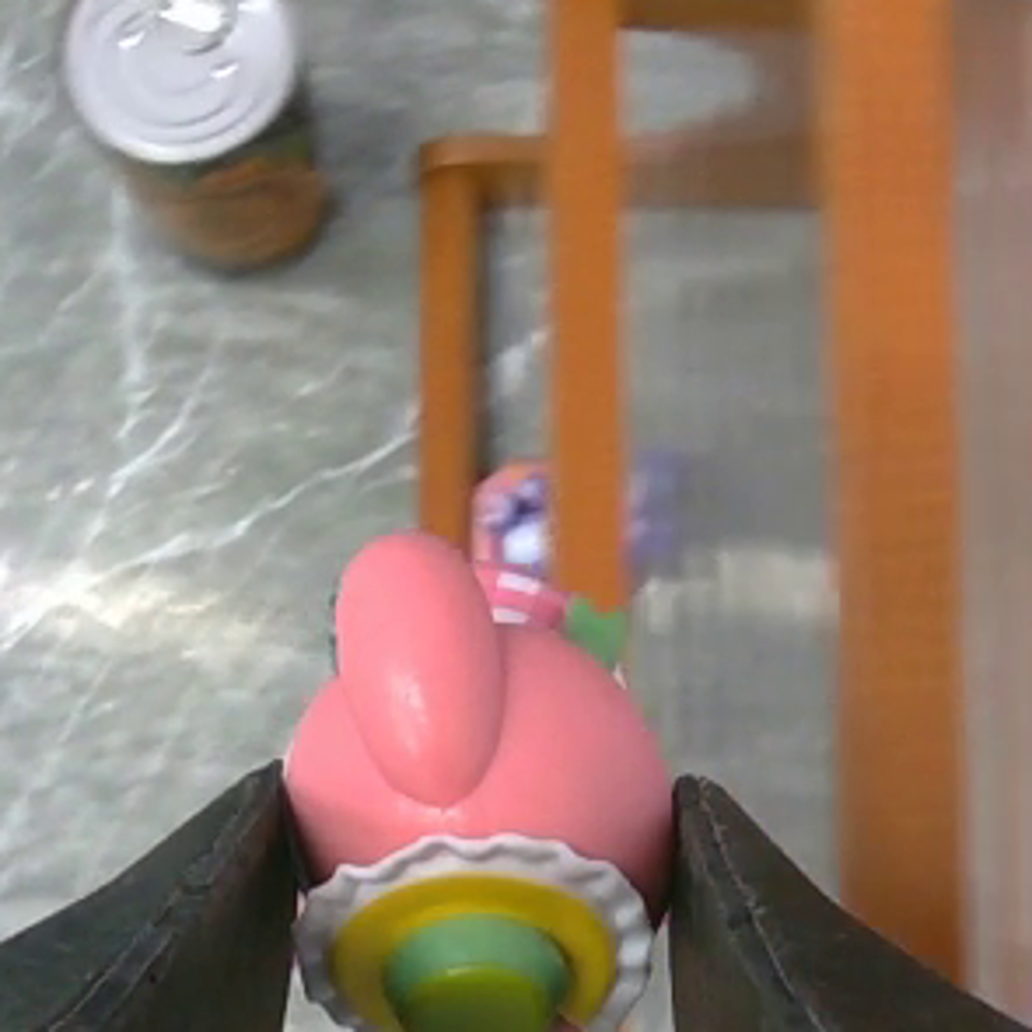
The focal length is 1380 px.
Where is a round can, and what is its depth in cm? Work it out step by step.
Position in the image: (180, 50)
Edge pixels: (90, 125), (306, 82)
Span in the image = sqrt((306 - 90)^2 + (125 - 82)^2) = 220 px
Physical span ≈ 6.7 cm
Distance = focal length * physical span / span in the image = 1380 * 6.7 / 220 = 42.0 cm
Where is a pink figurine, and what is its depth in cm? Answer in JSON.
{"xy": [477, 771], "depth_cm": 12.7}
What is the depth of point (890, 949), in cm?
9.5
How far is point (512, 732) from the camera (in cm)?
13.0
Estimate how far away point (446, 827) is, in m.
0.13
